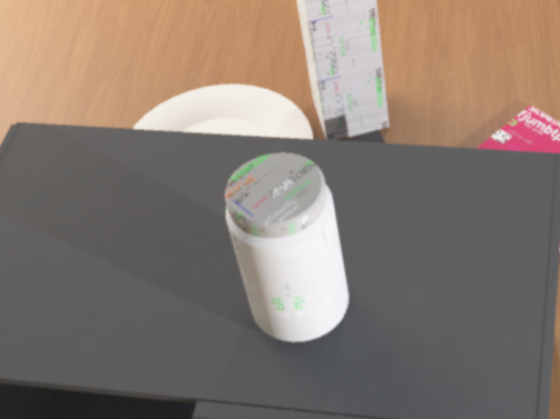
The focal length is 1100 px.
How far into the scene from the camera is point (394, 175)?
893mm

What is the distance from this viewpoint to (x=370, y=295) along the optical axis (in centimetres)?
81.6

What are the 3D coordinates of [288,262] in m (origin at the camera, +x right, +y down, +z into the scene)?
(0.006, 0.035, 0.724)

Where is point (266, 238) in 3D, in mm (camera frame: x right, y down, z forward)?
(-9, 19, 714)

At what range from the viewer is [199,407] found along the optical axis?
77.3 cm

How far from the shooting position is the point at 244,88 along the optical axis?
1.352 meters

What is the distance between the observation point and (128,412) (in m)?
1.074

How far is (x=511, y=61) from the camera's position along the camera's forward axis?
4.386ft

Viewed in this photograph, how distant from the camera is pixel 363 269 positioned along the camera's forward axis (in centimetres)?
83.3

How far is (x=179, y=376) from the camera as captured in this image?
79.3 cm

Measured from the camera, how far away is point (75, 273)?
0.872 metres
